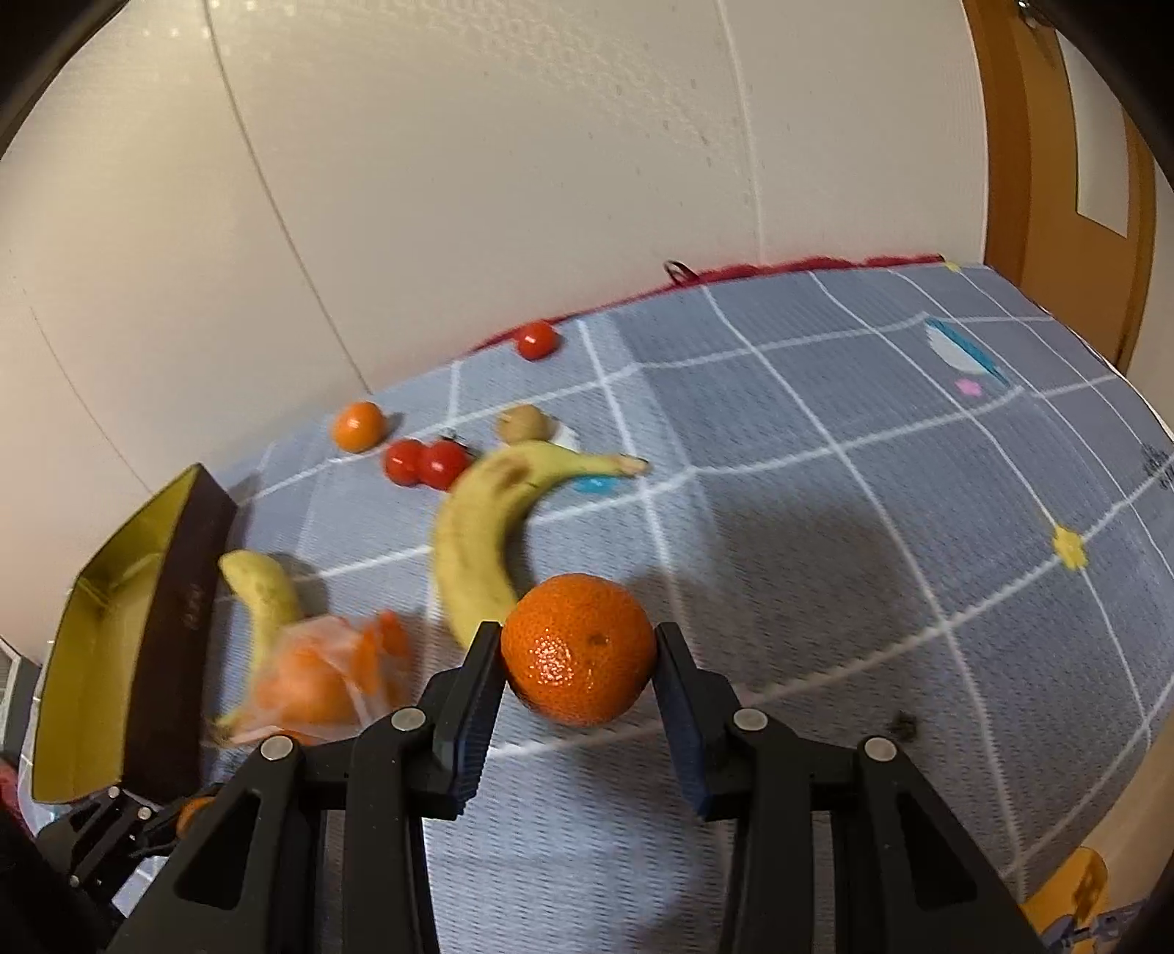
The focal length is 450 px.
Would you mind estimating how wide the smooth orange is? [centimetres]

~4 cm

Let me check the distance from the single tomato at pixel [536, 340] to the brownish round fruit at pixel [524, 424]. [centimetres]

~11 cm

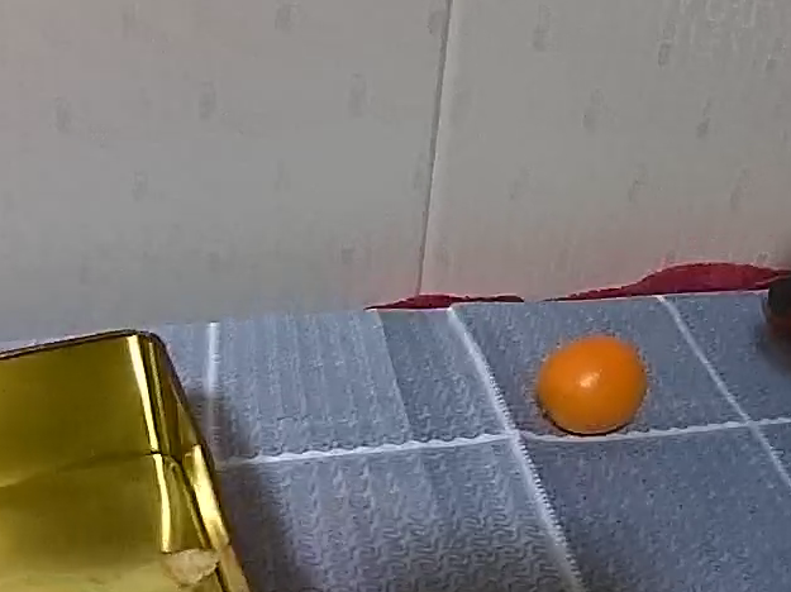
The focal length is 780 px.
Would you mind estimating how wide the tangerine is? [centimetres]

~4 cm

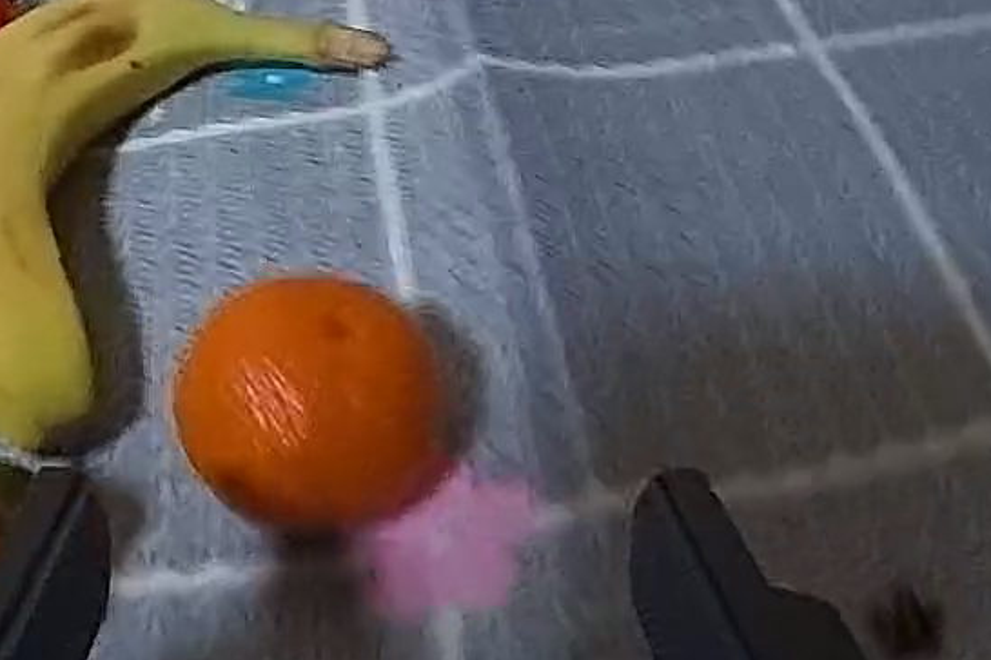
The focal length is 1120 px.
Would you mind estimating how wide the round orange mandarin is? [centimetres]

~4 cm

